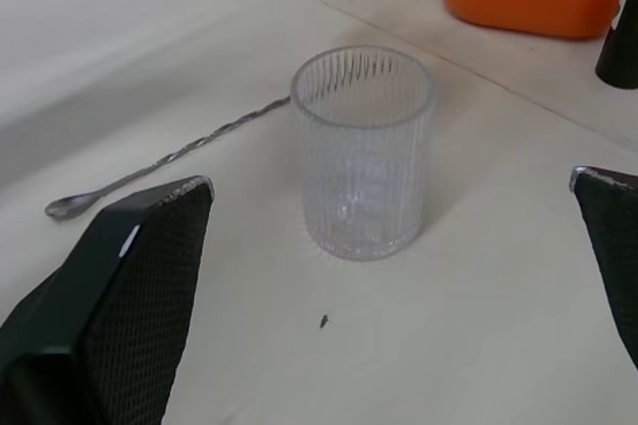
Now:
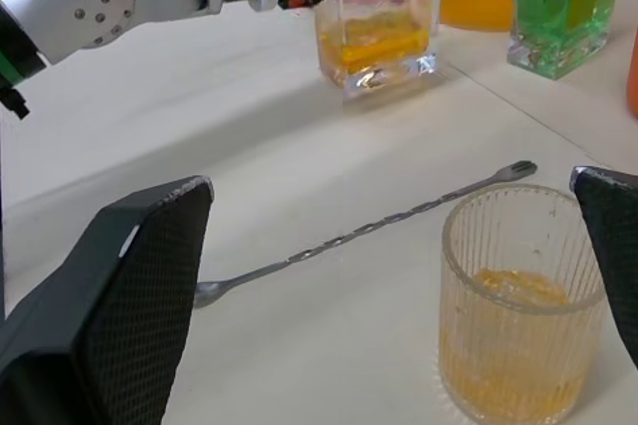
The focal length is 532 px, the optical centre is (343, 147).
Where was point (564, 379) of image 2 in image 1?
[405, 200]
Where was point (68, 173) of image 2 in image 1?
out of view
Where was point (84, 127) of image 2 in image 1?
out of view
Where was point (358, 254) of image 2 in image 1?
[221, 150]
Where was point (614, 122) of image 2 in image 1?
[434, 19]
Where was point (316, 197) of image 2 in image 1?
[174, 109]
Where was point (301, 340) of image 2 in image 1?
hidden
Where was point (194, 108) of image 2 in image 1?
[30, 44]
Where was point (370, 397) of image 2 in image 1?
[249, 258]
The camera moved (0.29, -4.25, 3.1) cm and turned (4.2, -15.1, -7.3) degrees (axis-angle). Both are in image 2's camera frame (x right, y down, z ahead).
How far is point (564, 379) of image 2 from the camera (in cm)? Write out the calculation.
Match in image 1: (405, 200)
Lens distortion: small
With the camera's turn undone = (405, 200) rotated by (-4.2, 15.1, 7.3) degrees = (546, 262)
Disparity in y = 262 - 379 = -117 px
Pixels from centre = 262 - 147 = 115 px
Depth = (focal length * move down - pixels from centre * move ahead) / disparity = (532 * (-4.25) - 115 * 3.1) / (-117) = (-2261 - 356.5) / (-117) = -2617.5 / (-117) = 22.4 cm
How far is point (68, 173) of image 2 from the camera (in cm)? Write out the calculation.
Match in image 1: out of view, so can't triangulate
Estimated depth ≈ 41.6 cm
